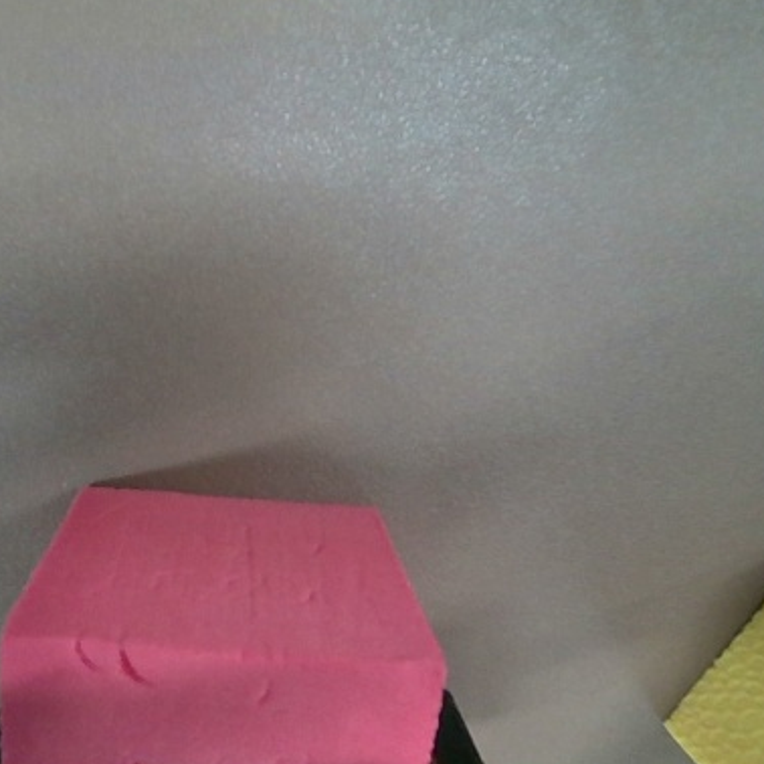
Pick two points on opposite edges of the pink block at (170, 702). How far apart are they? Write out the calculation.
True span ≈ 6.1 cm
Edges: (1, 702), (439, 702)
Apparent span = 439 − 1 = 438 px
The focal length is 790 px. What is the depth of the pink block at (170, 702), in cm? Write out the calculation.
Distance from the camera = focal length × true span ÷ apparent span = 790 × 6.1 ÷ 438 = 11.0 cm
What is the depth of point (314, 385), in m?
0.157
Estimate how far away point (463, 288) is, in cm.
15.3
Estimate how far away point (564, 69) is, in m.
0.143
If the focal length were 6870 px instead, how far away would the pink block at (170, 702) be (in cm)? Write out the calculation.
Distance from the camera = focal length × true span ÷ apparent span = 6870 × 6.1 ÷ 438 = 95.7 cm
